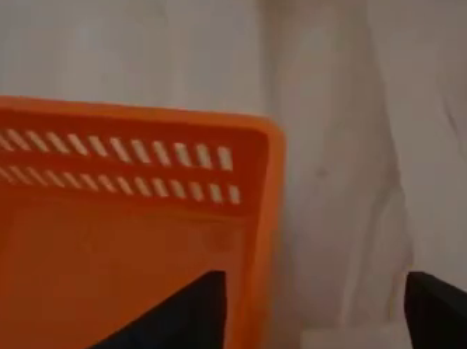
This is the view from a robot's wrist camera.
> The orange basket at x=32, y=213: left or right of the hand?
Left.
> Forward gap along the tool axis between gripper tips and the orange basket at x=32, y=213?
Close to 78 mm.
